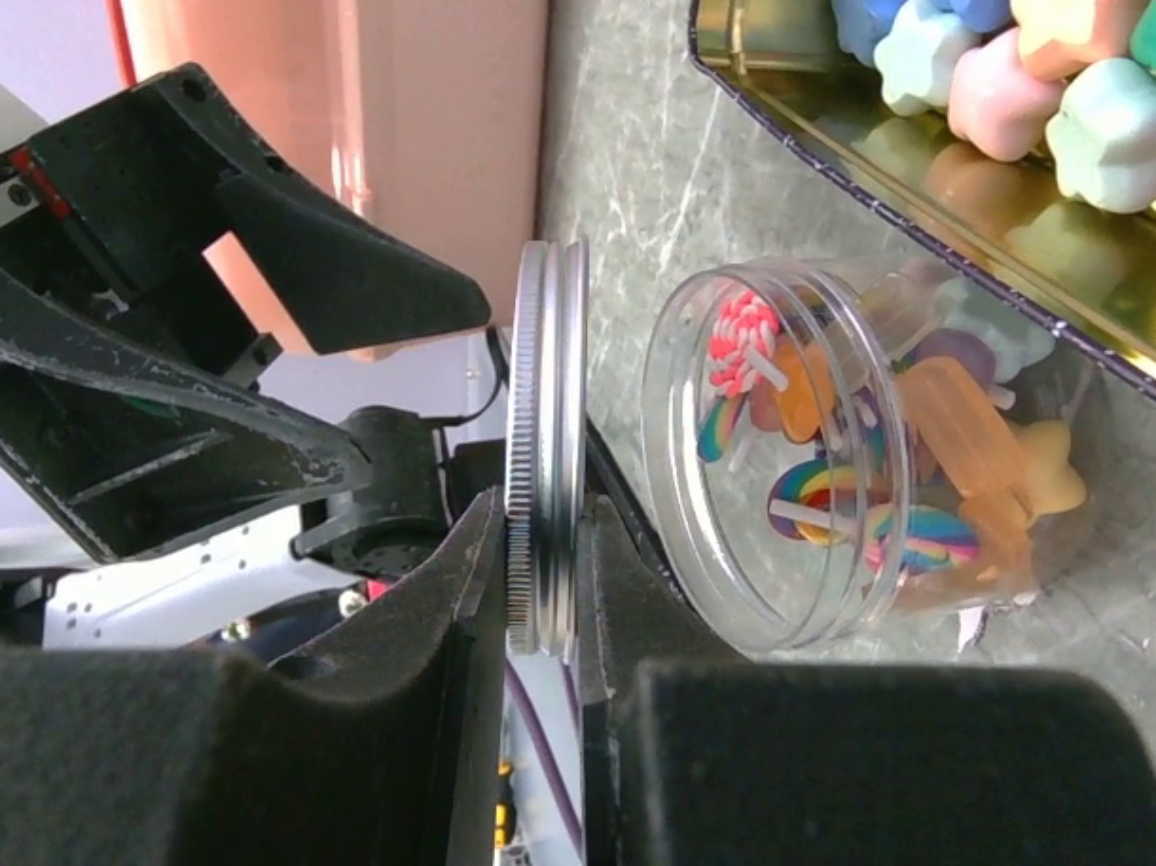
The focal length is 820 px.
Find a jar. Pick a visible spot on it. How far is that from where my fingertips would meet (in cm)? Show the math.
Where the fingertips would meet: at (547, 511), depth: about 14.9 cm
Jar: at (857, 419), depth: about 15.8 cm
Forward = object depth - fingertip depth = 15.8 - 14.9 = 0.9 cm
Right of the fingertips: about 5.9 cm
Down from the fingertips: about -1.6 cm
Distance = sqrt(forward^2 + right^2 + down^2) = sqrt(0.9^2 + 5.9^2 + (-1.6)^2) = 6.2 cm
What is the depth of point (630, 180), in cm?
37.1
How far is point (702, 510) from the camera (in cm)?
20.9
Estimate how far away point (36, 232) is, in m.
0.22
